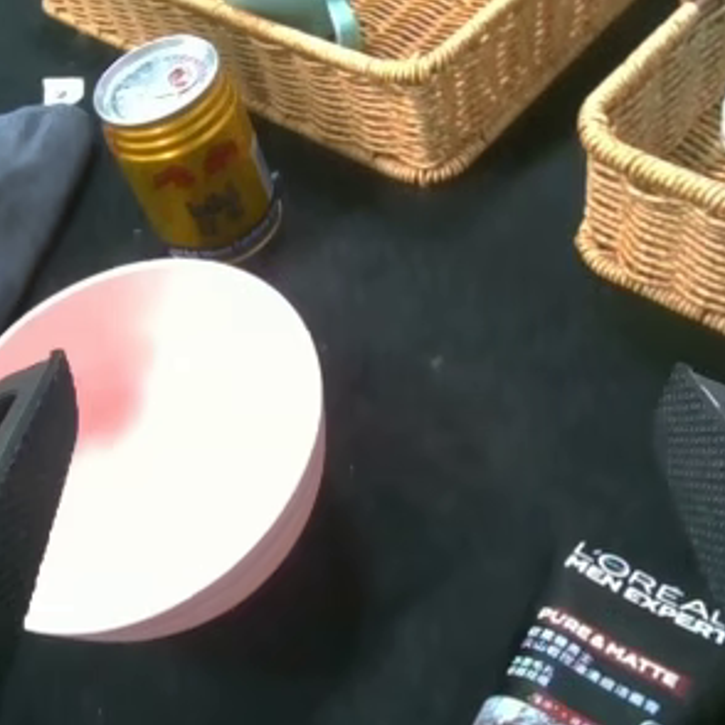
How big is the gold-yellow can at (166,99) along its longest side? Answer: ~11 centimeters.
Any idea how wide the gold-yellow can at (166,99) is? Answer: ~6 centimeters.
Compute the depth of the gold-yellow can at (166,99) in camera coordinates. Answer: ~35 centimeters.
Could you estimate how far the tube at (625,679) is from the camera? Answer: ~24 centimeters.
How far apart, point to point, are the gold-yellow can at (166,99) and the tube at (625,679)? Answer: ~29 centimeters.
